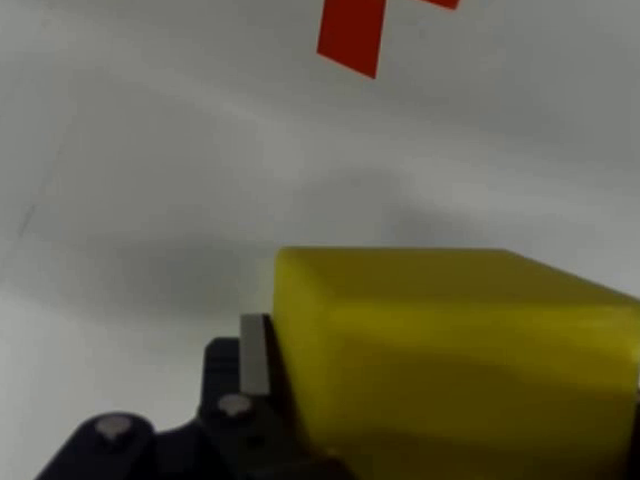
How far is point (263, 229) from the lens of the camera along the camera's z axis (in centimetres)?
21.7

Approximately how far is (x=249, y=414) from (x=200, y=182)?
0.103m

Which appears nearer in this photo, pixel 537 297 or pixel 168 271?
pixel 537 297

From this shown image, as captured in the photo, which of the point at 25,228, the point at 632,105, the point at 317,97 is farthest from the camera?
the point at 632,105

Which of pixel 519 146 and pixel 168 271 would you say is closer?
pixel 168 271

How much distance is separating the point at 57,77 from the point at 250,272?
7.5 centimetres

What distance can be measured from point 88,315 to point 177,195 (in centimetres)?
4.1

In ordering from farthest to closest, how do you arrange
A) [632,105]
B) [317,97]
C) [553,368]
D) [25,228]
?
1. [632,105]
2. [317,97]
3. [25,228]
4. [553,368]

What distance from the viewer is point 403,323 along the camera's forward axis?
0.380ft

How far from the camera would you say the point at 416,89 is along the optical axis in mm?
230

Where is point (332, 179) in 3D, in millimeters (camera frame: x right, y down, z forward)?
(3, -18, 223)

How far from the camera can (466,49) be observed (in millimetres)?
235

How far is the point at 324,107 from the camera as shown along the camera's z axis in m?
0.222

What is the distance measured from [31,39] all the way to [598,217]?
17.6 centimetres

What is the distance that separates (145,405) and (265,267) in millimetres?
51

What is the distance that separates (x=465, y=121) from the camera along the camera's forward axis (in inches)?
9.25

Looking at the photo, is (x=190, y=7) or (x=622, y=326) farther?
(x=190, y=7)

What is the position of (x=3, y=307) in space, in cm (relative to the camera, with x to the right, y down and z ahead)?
(-8.5, 1.8, 19.7)

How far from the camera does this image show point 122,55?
0.206m

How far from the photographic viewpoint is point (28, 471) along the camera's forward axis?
0.199 meters

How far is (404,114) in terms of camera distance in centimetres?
22.9

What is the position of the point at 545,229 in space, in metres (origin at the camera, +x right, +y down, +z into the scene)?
(0.068, -0.003, 0.243)

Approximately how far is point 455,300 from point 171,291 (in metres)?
0.109
